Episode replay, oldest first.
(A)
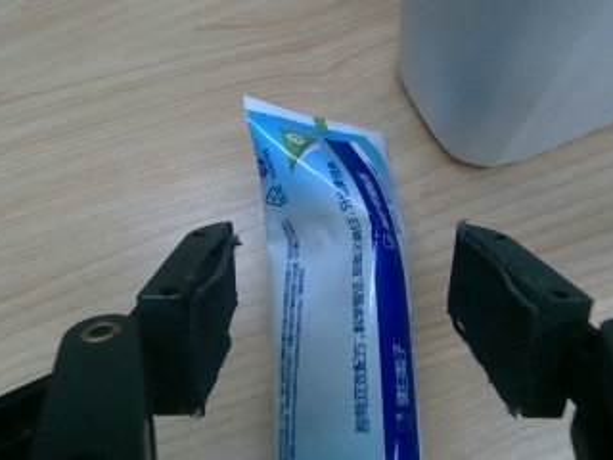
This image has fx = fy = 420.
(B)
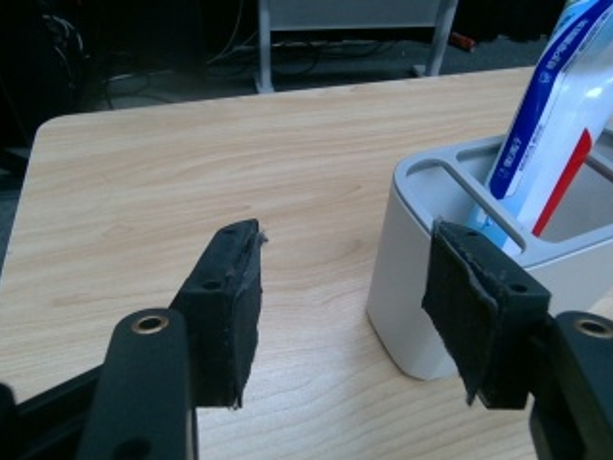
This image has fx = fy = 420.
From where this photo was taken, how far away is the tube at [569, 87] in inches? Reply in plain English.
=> I'd estimate 7.6 inches.
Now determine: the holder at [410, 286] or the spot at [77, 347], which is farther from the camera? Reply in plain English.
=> The farther one is the spot at [77, 347].
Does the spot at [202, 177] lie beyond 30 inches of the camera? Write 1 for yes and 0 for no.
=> 0
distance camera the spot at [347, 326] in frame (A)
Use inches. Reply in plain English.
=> About 4.5 inches from the camera.
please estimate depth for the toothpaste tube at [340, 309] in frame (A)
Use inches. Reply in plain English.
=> The depth is 4.6 inches.
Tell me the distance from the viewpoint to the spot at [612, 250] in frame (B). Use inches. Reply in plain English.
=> Roughly 7.3 inches from the viewpoint.
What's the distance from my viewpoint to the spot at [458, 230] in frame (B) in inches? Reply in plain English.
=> I'd say 3.8 inches.
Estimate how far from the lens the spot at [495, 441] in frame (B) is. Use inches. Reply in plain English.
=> Close to 8.8 inches.
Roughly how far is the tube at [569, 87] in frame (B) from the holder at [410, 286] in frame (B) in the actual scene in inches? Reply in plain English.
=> roughly 4.7 inches
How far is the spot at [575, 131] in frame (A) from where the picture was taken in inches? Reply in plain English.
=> Around 5.6 inches.
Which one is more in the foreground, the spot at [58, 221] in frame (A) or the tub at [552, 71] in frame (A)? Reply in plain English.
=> The tub at [552, 71] in frame (A) is nearer the lens.
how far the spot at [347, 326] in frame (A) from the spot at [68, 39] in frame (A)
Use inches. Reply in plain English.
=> I get 7.9 inches.
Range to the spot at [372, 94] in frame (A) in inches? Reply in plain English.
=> About 6.9 inches from the camera.
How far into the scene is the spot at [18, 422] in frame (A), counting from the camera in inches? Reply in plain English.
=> Roughly 2.5 inches from the viewpoint.
